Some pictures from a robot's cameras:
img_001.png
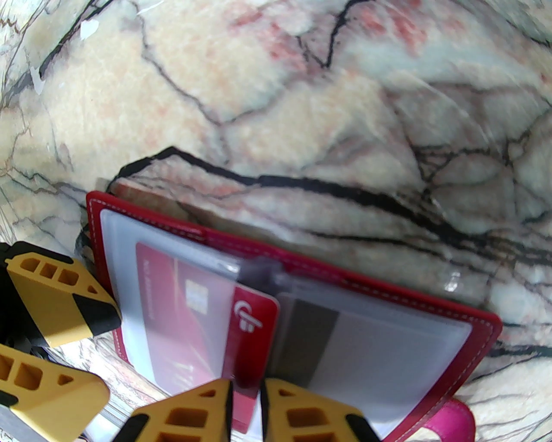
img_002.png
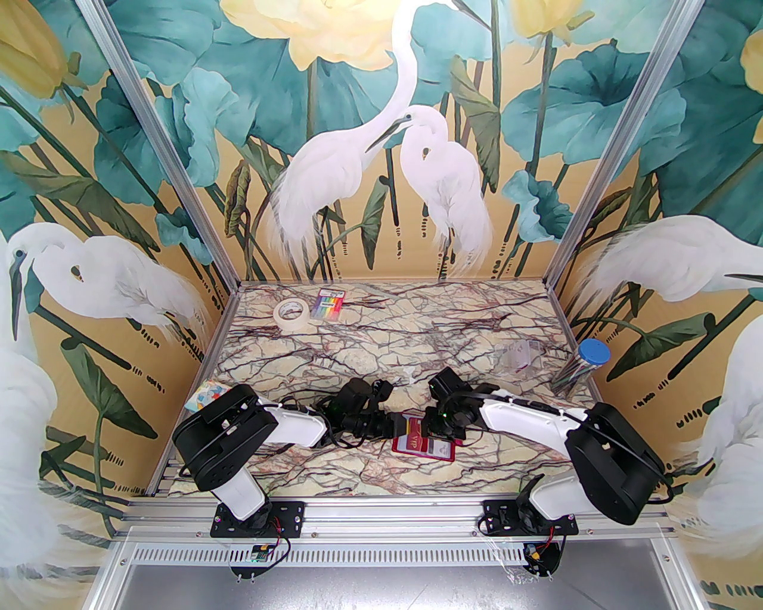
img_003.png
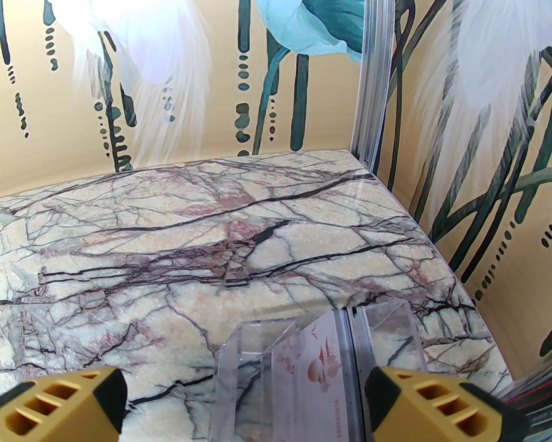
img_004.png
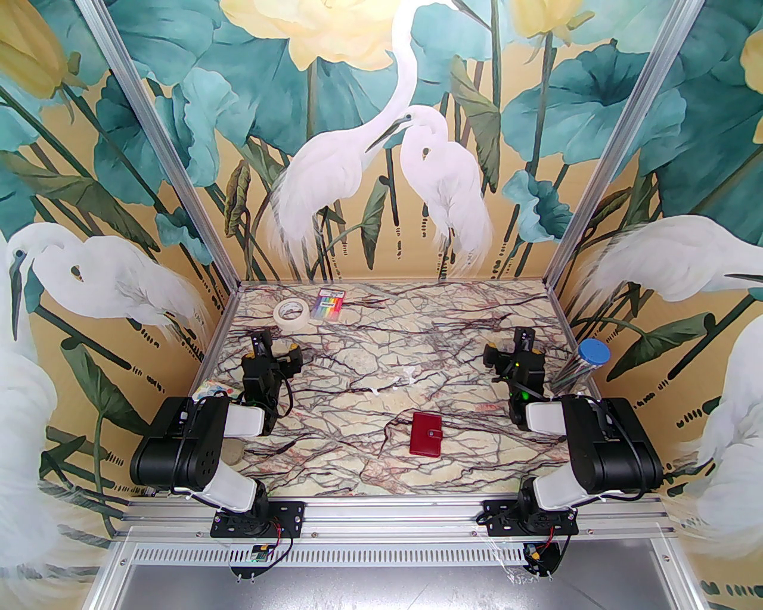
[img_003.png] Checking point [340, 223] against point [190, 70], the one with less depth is point [340, 223].
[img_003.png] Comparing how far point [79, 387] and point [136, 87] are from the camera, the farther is point [136, 87].
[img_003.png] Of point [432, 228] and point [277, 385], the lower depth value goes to point [277, 385].
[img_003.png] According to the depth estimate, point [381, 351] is 18.5 centimetres from the camera.
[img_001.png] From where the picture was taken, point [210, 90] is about 7.7 centimetres away.
